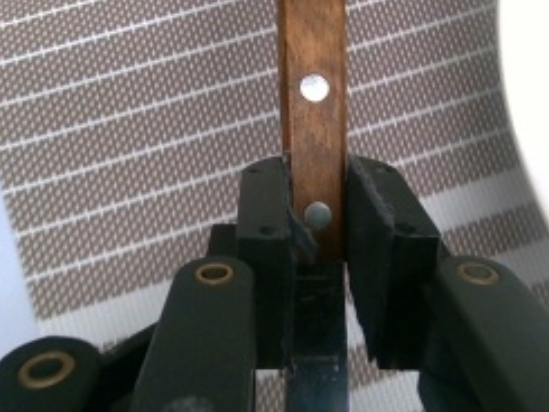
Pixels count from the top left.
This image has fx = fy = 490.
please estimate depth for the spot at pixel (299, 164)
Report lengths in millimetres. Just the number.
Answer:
96
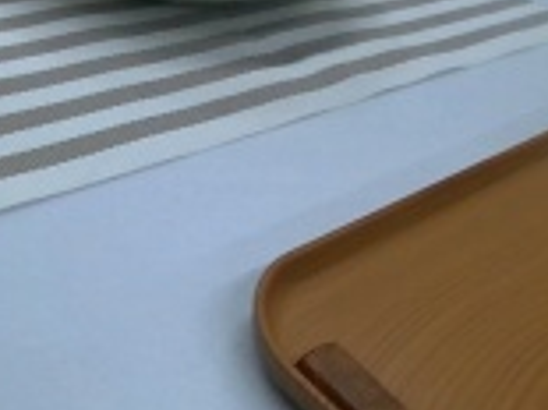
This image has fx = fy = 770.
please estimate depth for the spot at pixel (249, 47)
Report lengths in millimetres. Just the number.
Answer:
363
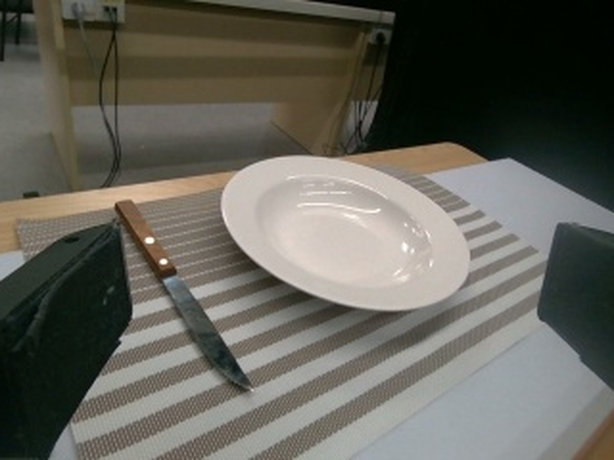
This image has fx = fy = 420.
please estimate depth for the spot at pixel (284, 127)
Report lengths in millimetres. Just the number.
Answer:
2374
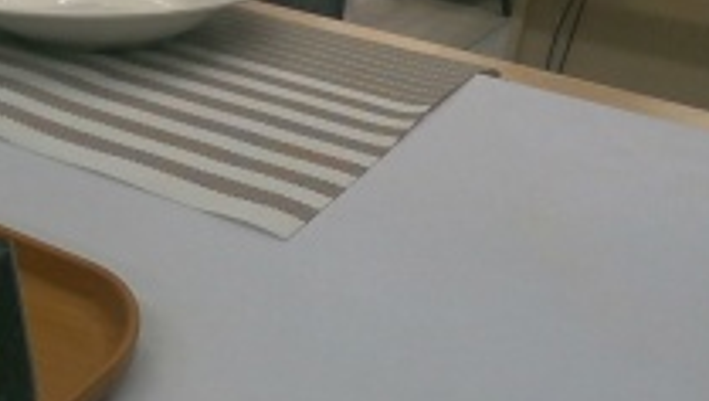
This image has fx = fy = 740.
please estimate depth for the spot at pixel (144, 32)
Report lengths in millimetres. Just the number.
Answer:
389
